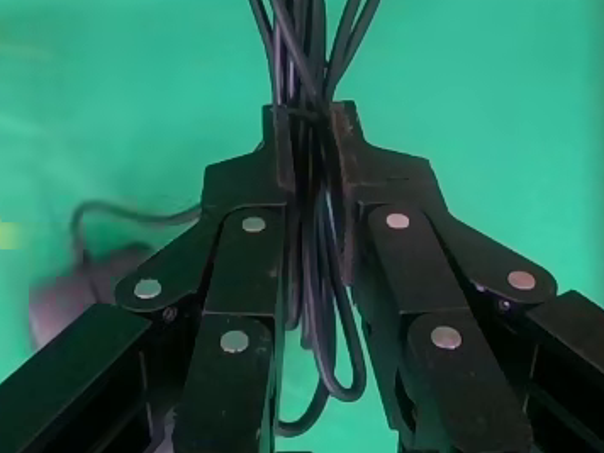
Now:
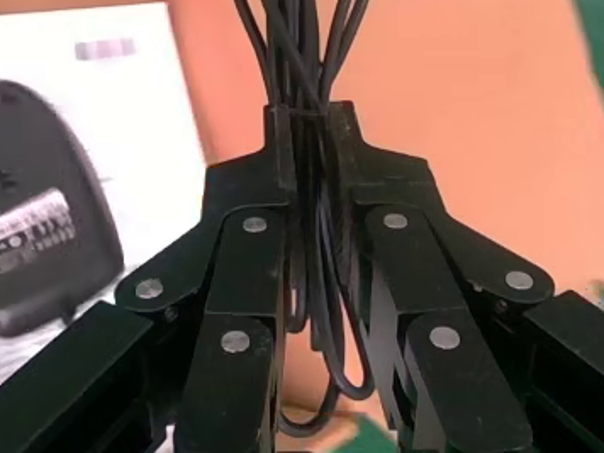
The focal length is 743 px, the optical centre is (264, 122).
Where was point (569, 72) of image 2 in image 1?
out of view
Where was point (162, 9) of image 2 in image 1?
out of view
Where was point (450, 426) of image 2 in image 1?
on the gripper
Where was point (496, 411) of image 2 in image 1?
on the gripper
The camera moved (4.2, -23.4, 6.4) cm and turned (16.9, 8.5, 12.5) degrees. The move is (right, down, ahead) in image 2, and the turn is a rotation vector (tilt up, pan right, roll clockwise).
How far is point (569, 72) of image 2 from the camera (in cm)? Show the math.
Same point in image 1: out of view, so can't triangulate
Estimated depth ~ 42.7 cm
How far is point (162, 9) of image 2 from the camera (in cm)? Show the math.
Same point in image 1: out of view, so can't triangulate
Estimated depth ~ 36.0 cm
